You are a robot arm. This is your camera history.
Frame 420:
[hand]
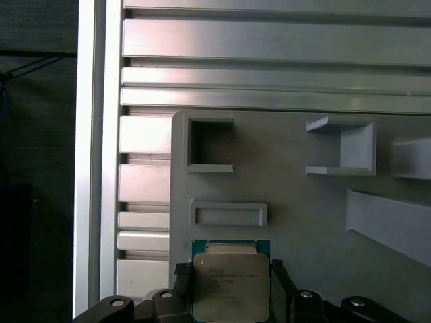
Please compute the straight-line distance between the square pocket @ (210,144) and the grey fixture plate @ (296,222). 92 mm.
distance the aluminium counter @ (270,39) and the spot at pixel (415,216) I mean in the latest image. 163 mm.
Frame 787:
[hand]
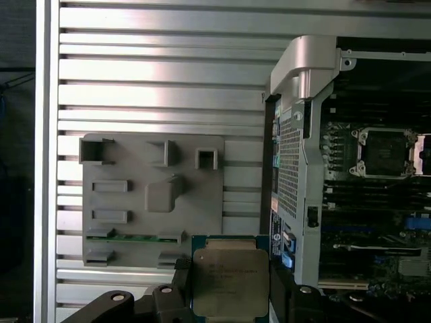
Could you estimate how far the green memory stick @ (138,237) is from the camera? 410 mm.
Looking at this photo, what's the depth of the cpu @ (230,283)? 149 mm.
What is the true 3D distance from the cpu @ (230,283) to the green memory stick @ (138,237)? 294 mm.
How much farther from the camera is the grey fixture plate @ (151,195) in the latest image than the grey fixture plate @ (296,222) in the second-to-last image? 62 mm.
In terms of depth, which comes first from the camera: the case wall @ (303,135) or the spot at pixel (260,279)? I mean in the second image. The spot at pixel (260,279).
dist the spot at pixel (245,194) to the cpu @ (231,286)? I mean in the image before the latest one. 81 mm.
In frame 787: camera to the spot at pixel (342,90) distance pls 388 mm.
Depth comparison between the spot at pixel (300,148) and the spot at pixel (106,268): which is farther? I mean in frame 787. The spot at pixel (106,268).
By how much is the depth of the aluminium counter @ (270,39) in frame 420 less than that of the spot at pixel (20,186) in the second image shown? 1024 mm.
